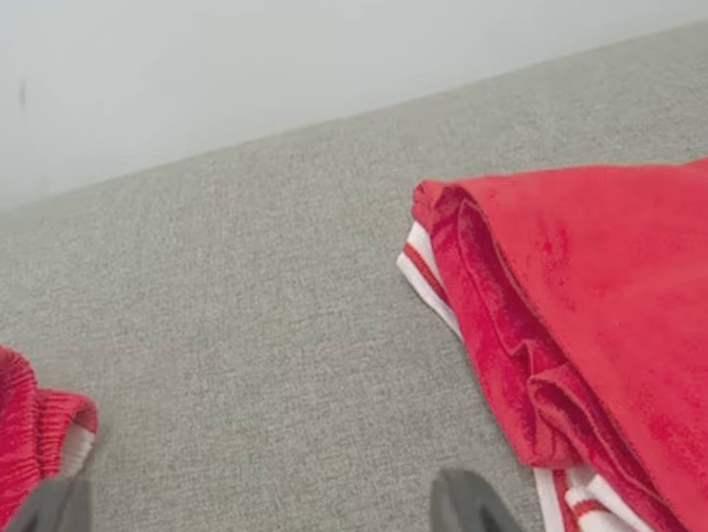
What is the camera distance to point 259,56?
1.860ft

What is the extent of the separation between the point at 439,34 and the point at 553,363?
39.6 centimetres

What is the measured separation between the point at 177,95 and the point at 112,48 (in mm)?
46

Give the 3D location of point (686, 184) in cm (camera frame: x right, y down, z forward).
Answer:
(9.2, -2.1, 25.7)

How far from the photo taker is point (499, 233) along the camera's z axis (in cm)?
22.9

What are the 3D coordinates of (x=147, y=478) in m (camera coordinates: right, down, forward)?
(-0.061, 0.061, 0.242)

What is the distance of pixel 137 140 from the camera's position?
22.85 inches

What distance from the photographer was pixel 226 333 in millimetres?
292

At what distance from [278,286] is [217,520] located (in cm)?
10.6

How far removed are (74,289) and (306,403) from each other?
12.9 cm

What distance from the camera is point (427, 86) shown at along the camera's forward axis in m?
0.59

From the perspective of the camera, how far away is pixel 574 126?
37.4cm

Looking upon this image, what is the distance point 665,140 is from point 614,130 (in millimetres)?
21

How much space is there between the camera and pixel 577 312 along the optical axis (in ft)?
0.70

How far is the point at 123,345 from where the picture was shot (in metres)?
0.30

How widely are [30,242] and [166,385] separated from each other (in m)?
0.14

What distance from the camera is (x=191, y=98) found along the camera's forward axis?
22.52 inches

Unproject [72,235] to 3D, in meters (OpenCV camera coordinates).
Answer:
(-0.124, -0.014, 0.380)
